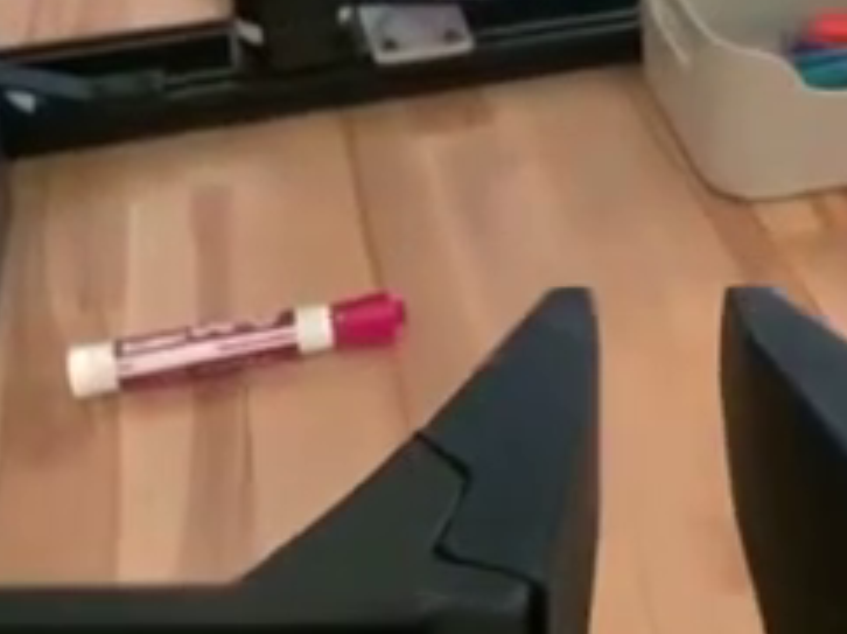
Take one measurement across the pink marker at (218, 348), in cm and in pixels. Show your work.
Physical span: about 12.1 cm
Opposite edges: (67, 376), (405, 315)
Span in the image = sqrt((405 - 67)^2 + (376 - 315)^2) = 343 px
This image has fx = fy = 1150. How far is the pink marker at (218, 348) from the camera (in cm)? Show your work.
Distance from the camera = focal length * physical span / span in the image = 1150 * 12.1 / 343 = 40.6 cm
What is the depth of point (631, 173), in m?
0.521
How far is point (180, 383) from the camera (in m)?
0.418
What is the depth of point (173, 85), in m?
0.541
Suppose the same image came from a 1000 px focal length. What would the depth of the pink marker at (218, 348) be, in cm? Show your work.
Distance from the camera = focal length * physical span / span in the image = 1000 * 12.1 / 343 = 35.3 cm
